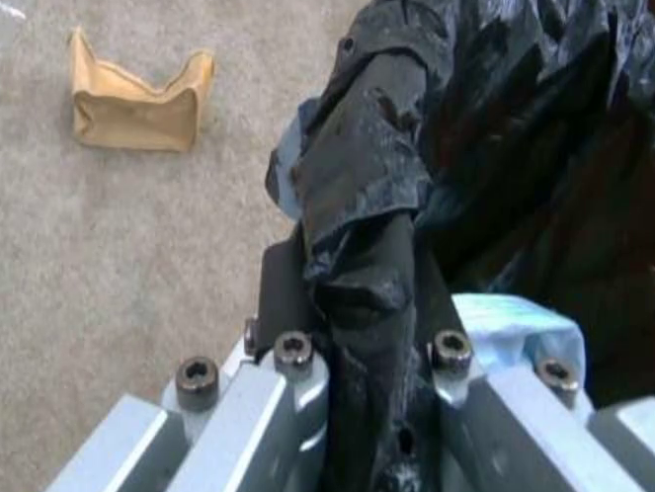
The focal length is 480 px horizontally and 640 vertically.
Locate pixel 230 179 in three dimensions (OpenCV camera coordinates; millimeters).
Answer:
(-117, -61, 577)

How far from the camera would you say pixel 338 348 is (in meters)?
0.10

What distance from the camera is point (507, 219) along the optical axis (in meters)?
0.20

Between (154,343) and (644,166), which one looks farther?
(154,343)

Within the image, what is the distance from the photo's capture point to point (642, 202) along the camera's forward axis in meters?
0.19

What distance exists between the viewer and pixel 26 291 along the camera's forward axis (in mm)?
427

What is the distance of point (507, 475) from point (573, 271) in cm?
14.9

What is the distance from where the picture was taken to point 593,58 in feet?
0.53

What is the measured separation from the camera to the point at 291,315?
0.347ft

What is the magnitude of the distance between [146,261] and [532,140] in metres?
0.41

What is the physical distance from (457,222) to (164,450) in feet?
0.44

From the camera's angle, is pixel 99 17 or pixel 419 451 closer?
pixel 419 451

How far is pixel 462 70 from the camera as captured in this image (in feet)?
0.46

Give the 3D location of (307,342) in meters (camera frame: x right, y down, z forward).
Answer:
(-0.004, 0.014, 0.097)

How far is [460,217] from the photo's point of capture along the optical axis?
18.6 centimetres

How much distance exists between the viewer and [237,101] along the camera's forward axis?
64.3cm

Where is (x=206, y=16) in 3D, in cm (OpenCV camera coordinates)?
(-18.0, -25.8, 70.5)

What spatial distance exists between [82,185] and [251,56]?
29.6 centimetres

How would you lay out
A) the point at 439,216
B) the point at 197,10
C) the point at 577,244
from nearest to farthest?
1. the point at 439,216
2. the point at 577,244
3. the point at 197,10

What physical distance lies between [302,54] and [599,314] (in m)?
0.60

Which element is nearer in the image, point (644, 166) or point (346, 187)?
point (346, 187)

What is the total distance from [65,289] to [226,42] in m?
0.37

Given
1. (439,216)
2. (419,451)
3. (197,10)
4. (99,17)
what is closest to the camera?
(419,451)
